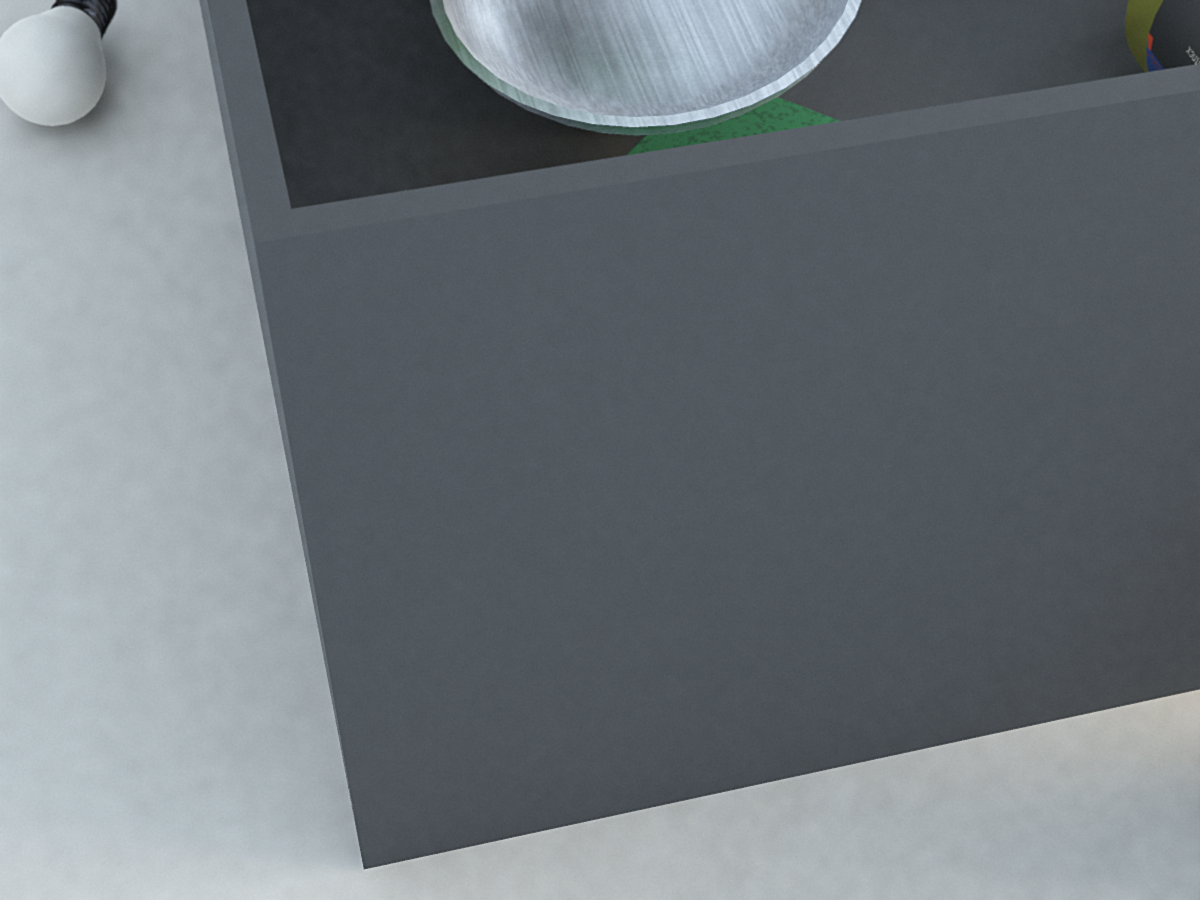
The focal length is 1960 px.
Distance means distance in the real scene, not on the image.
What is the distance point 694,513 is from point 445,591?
1.81 inches

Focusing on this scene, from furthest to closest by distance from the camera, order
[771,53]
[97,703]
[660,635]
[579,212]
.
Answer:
[771,53]
[97,703]
[660,635]
[579,212]

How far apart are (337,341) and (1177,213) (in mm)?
138

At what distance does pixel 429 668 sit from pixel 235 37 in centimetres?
11.9

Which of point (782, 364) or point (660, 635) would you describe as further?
point (660, 635)

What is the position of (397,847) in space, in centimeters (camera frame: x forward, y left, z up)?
(40.0, 4.1, -8.1)

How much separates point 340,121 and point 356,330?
285 mm

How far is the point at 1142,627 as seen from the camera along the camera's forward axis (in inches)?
16.11

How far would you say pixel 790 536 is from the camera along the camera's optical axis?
35.8cm

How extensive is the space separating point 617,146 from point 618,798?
0.220m

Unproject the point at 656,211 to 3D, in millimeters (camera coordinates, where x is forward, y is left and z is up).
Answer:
(293, -8, 36)

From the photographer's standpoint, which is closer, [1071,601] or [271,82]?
[1071,601]

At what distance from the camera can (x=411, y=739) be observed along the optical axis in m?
0.374

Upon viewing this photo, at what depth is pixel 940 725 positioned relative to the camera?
0.418m

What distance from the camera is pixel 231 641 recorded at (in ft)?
1.454

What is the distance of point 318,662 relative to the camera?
17.29 inches

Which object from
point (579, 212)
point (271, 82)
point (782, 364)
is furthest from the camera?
point (271, 82)

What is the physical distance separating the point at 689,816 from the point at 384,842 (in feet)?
0.210

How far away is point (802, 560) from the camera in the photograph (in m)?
0.364

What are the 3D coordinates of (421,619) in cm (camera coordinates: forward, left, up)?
(34.9, 3.2, -3.0)

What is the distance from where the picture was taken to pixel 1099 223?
31.8 cm

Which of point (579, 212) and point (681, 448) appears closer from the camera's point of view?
point (579, 212)

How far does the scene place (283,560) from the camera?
1.507 ft
